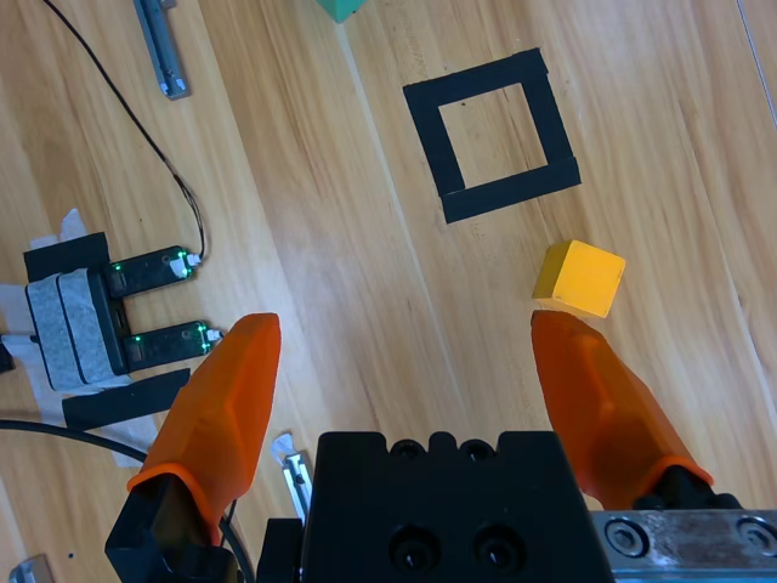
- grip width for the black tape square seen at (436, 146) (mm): 102
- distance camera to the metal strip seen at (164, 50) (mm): 314
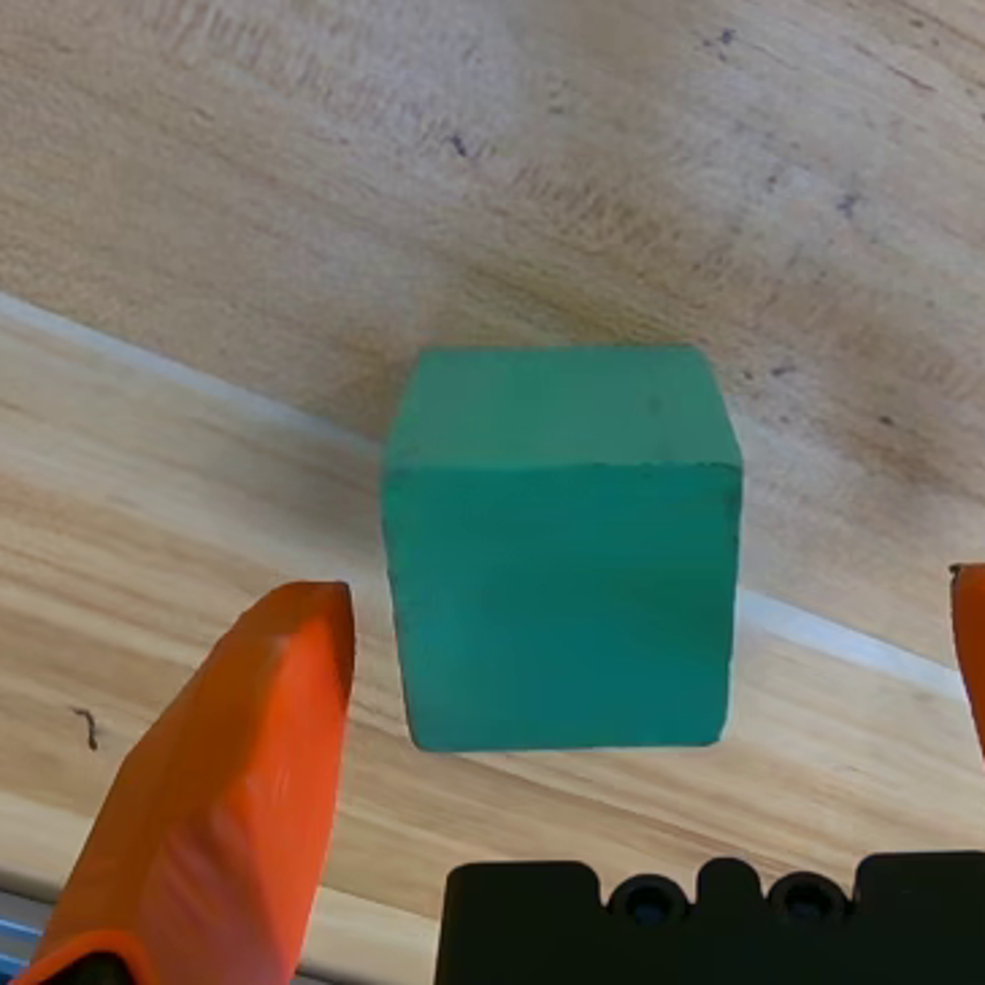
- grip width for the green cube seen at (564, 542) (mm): 40
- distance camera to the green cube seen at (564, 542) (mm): 121
